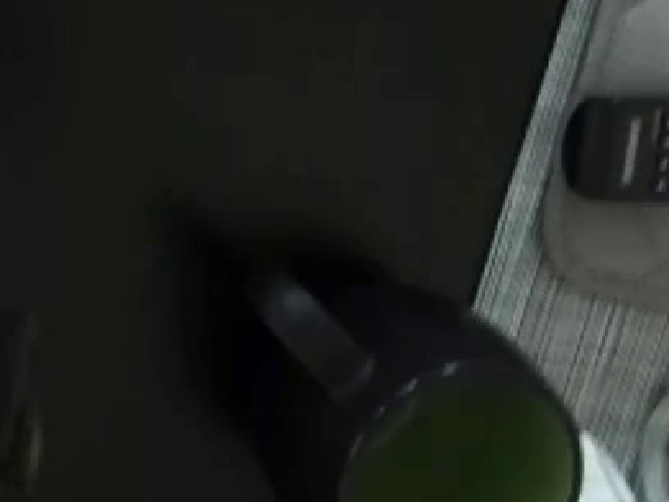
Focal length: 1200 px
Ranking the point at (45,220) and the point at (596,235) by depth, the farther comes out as the point at (596,235).
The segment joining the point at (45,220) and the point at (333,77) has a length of 12.4 cm.
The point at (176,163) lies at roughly 45.3 cm from the camera.
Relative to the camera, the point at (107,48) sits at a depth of 43.1 cm.
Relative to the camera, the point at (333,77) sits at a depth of 46.8 cm.
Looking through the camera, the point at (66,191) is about 43.9 cm away.
